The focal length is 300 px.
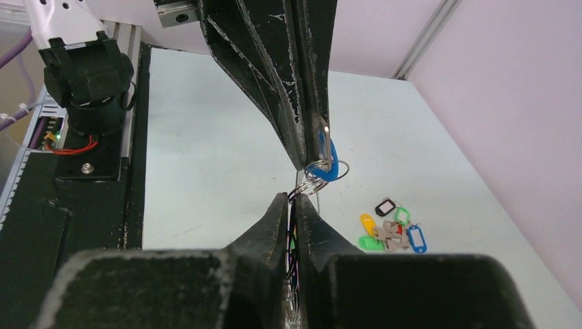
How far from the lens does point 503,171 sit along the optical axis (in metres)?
0.645

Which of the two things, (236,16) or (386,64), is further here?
(386,64)

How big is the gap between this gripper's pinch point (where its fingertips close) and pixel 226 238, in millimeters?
284

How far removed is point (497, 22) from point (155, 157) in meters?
0.762

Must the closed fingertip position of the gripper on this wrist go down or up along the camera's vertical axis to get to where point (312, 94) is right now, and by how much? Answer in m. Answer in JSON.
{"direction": "up", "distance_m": 0.045}

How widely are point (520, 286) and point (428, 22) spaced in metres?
0.665

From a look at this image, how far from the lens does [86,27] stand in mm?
333

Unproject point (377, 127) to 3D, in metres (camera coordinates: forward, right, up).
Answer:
(0.679, 0.194, 0.089)

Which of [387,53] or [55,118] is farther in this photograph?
[387,53]

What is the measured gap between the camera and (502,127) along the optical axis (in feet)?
2.120

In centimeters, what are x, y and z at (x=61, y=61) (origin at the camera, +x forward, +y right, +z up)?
(31.6, -25.1, 11.3)

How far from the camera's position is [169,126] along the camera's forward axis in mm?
497

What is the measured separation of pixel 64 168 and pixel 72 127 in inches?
2.55

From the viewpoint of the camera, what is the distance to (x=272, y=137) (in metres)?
0.553

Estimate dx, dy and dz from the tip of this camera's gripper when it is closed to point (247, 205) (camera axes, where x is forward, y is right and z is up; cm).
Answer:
(29.7, -6.9, -4.4)

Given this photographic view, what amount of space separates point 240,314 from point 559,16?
0.784 meters

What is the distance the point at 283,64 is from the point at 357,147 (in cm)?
52.2

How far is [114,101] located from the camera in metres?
0.406

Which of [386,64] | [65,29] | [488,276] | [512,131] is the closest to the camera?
[488,276]

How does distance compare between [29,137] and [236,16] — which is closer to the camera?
[236,16]

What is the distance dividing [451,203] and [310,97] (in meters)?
0.580

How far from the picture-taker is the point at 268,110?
14.0 centimetres

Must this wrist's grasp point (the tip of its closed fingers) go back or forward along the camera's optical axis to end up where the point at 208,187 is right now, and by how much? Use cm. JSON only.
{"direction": "forward", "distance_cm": 29.7}

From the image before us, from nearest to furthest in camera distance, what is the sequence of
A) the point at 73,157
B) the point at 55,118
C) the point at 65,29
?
1. the point at 65,29
2. the point at 73,157
3. the point at 55,118

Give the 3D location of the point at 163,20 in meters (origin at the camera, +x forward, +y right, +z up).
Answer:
(0.138, -0.061, 0.068)

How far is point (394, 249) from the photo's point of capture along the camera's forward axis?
1.558 ft

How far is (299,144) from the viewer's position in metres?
0.128
